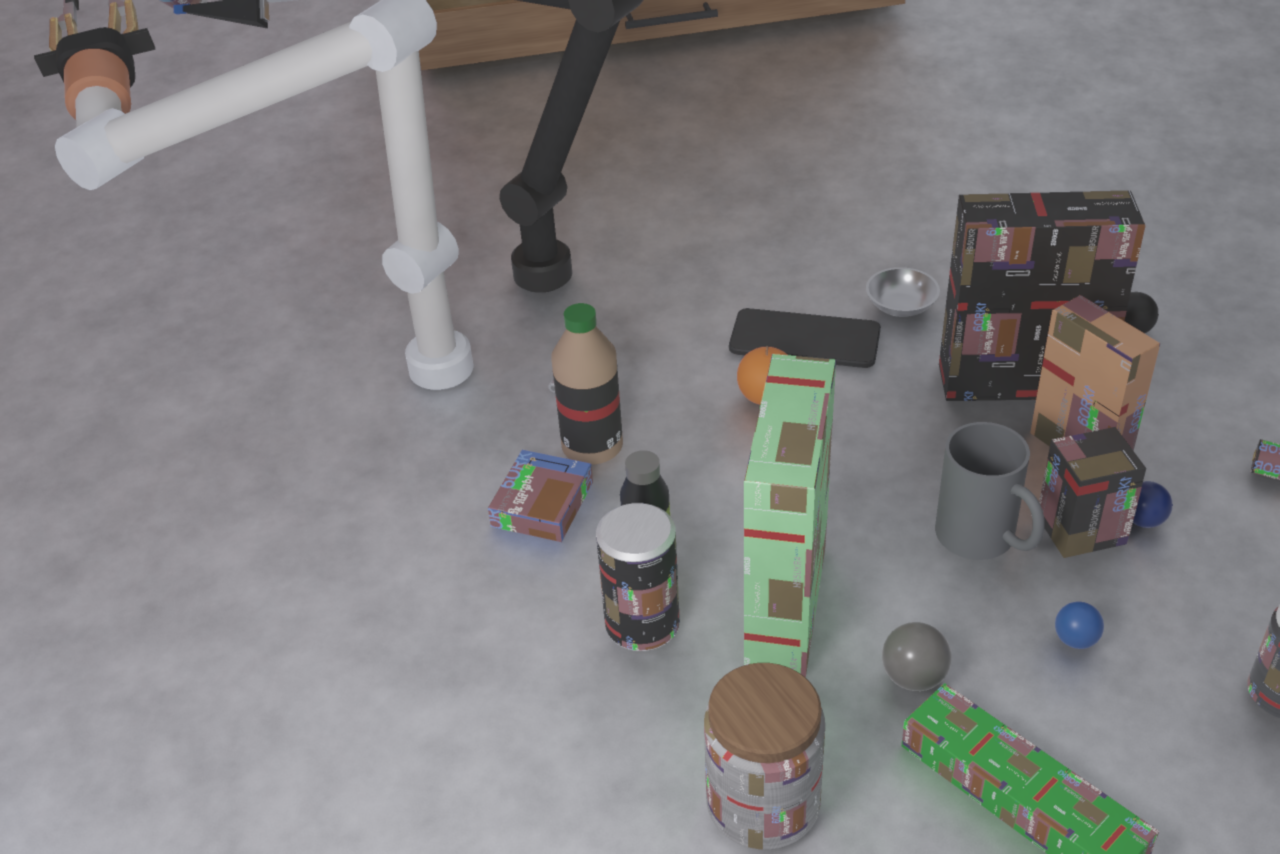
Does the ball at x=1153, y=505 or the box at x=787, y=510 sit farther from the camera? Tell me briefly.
The farther one is the ball.
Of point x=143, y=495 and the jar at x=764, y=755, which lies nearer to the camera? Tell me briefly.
The nearer one is the jar at x=764, y=755.
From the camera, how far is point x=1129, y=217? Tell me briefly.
Its depth is about 1.31 meters.
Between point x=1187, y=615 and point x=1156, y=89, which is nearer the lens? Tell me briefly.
Point x=1187, y=615, it seems.
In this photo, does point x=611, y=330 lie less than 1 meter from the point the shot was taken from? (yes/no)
No
